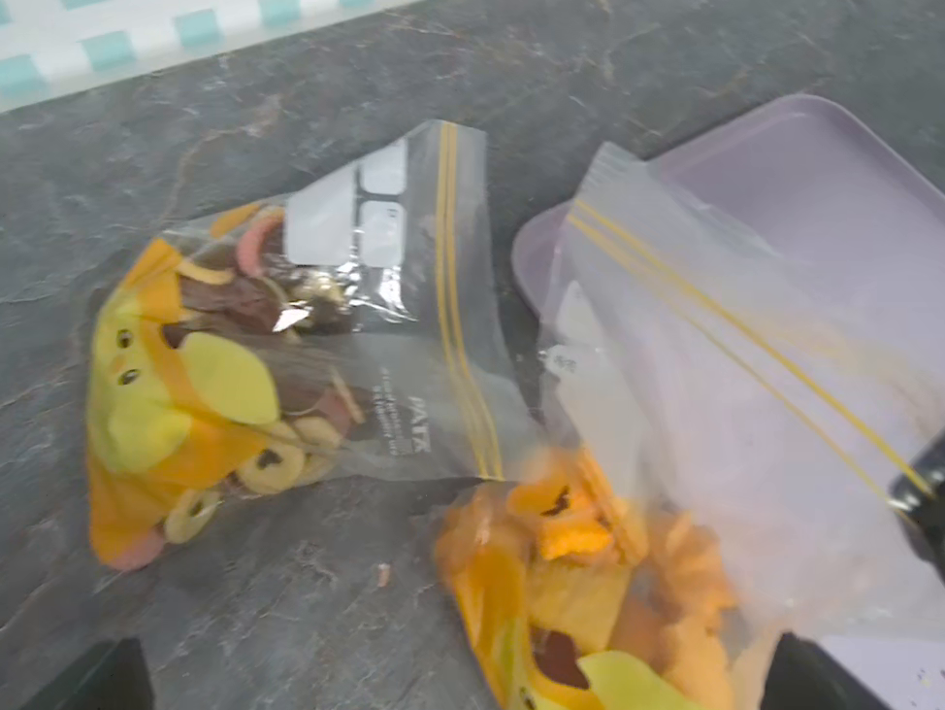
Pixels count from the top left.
A crop window starts centred on the image; to bring it closer to the ziploc bag seen at column 297, row 332, should it slide left or right?
A. left B. right
=> A
Does the ziploc bag seen at column 297, row 332 come after or before the image centre in a left-to-right scan?
A. after B. before
=> B
